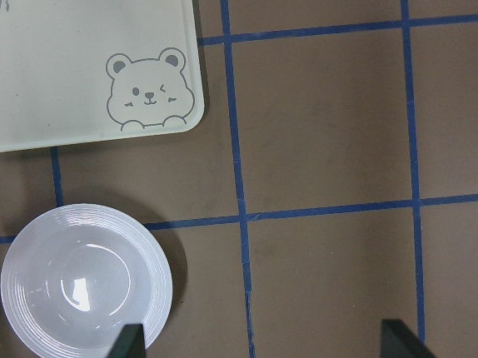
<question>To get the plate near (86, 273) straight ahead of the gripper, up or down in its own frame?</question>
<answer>Move the gripper down.</answer>
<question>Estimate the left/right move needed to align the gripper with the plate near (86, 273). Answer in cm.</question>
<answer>Should be 21.1 centimeters to the left.</answer>
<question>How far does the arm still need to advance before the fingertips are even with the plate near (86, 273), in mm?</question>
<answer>About 359 millimeters, forward only.</answer>
